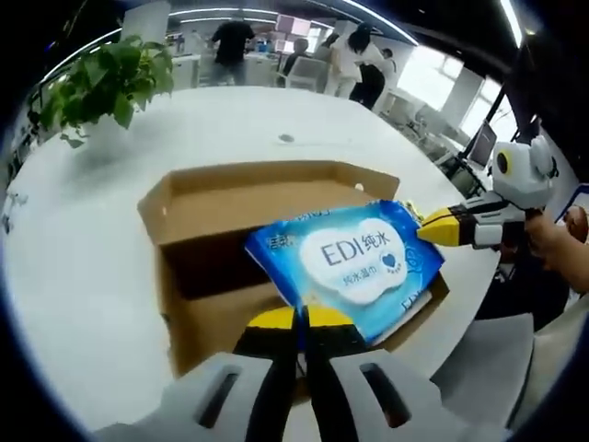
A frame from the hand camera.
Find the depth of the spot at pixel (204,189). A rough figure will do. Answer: Seen from the camera, the spot at pixel (204,189) lies at a depth of 11 in.
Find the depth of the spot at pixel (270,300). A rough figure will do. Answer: Seen from the camera, the spot at pixel (270,300) lies at a depth of 9 in.
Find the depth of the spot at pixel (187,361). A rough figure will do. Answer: Seen from the camera, the spot at pixel (187,361) lies at a depth of 4 in.
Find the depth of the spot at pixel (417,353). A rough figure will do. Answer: Seen from the camera, the spot at pixel (417,353) lies at a depth of 8 in.
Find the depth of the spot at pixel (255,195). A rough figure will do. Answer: Seen from the camera, the spot at pixel (255,195) lies at a depth of 10 in.
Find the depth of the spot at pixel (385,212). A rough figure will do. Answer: Seen from the camera, the spot at pixel (385,212) lies at a depth of 8 in.
